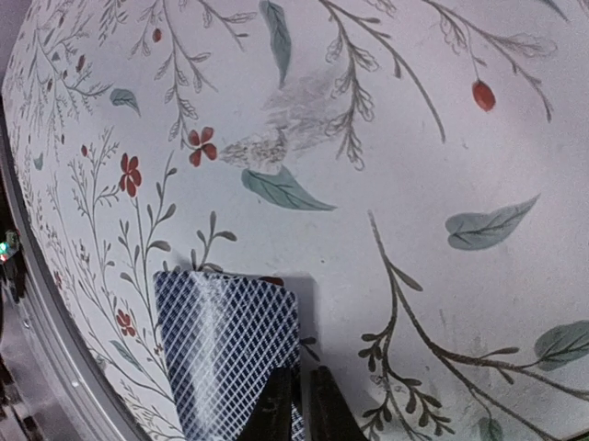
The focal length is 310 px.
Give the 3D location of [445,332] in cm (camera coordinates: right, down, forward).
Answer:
(4.1, 3.1, 7.6)

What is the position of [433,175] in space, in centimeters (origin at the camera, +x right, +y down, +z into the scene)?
(3.5, -1.1, 7.5)

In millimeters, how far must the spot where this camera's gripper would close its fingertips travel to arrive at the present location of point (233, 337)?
27

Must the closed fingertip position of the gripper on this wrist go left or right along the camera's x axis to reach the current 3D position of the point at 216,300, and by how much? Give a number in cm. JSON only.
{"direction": "left", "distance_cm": 2.9}

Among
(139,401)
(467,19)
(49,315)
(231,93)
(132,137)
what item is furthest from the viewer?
(49,315)

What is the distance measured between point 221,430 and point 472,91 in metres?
0.151

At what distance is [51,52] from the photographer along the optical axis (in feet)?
0.558

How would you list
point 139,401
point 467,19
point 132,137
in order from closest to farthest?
point 467,19
point 132,137
point 139,401

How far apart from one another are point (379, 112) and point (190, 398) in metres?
0.129

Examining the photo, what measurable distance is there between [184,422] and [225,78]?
0.479 ft

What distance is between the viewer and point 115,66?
0.128 metres

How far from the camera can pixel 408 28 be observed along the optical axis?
72 mm

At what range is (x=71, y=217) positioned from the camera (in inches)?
6.21

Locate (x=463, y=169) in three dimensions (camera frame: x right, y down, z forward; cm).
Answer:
(4.2, -1.2, 7.1)

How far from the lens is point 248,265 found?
10.1cm

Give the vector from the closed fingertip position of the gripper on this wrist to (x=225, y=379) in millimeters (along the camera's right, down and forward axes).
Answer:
(-28, 8, 12)

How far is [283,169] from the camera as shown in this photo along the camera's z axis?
93 mm

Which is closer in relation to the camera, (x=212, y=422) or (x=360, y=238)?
(x=360, y=238)

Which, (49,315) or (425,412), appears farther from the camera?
(49,315)

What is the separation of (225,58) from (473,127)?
0.271 ft

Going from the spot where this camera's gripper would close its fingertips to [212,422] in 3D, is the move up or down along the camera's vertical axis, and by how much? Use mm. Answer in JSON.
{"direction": "down", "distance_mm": 34}

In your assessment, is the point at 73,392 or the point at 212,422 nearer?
the point at 212,422

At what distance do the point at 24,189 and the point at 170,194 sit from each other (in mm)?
211

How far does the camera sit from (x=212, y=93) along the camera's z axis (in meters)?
0.102

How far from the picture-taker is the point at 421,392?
8.0 cm

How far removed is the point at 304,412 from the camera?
9.7 centimetres

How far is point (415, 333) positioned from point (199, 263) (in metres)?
0.078
